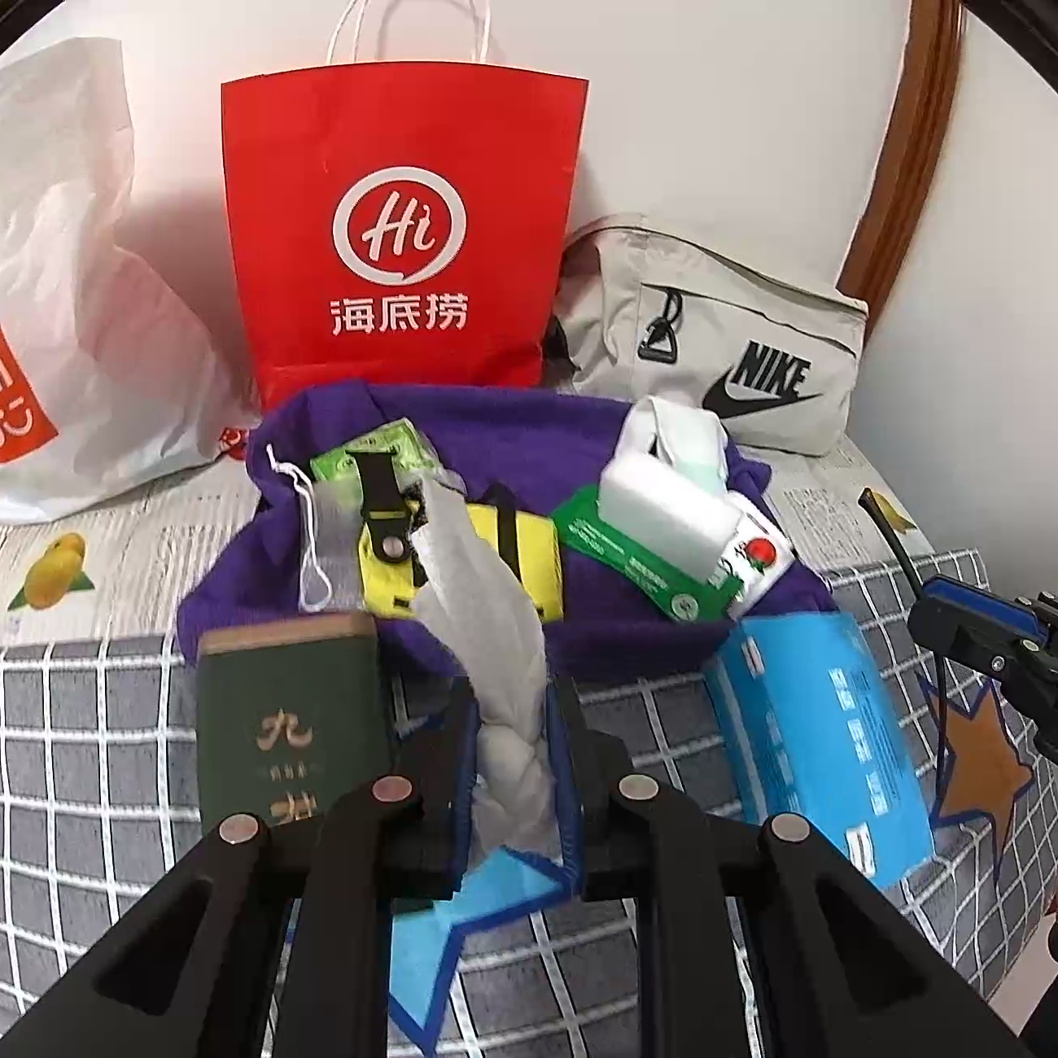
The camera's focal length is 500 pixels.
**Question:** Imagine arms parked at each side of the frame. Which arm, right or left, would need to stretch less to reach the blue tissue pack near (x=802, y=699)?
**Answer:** right

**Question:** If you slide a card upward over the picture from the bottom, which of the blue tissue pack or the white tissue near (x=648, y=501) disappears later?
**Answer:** the white tissue

